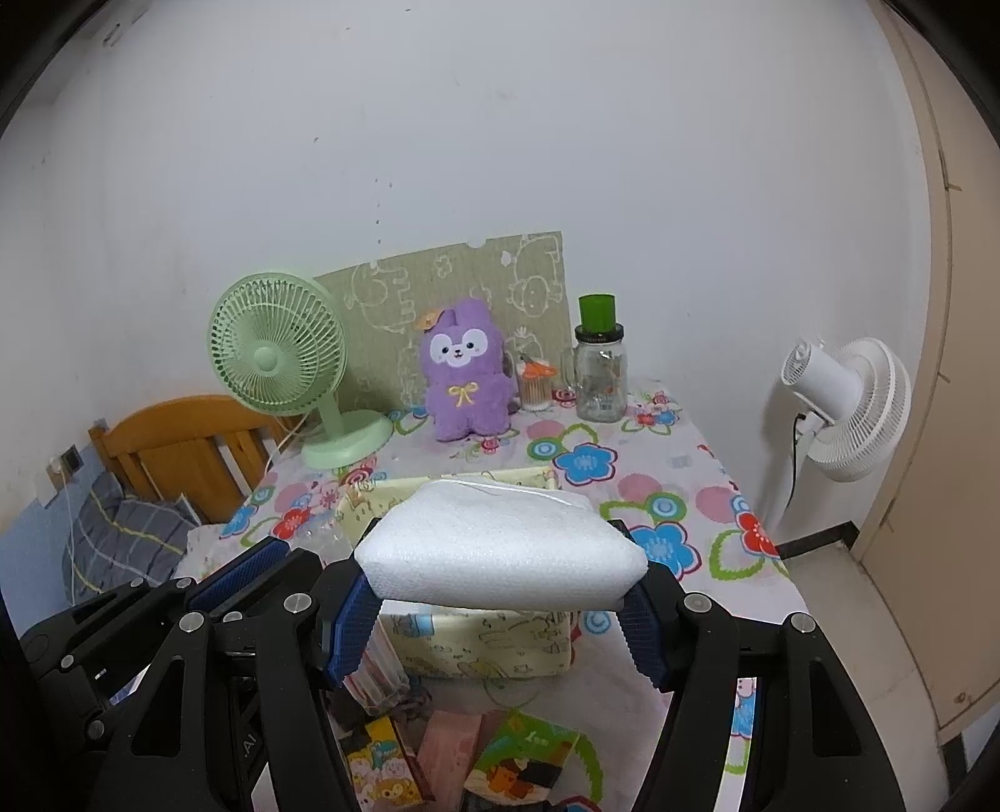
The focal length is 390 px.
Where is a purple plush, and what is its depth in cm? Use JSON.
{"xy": [470, 393], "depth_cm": 56.8}
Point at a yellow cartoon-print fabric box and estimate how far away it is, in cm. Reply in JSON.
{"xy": [435, 641], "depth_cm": 22.3}
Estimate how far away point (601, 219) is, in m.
0.55
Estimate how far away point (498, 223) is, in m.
0.57
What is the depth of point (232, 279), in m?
0.60
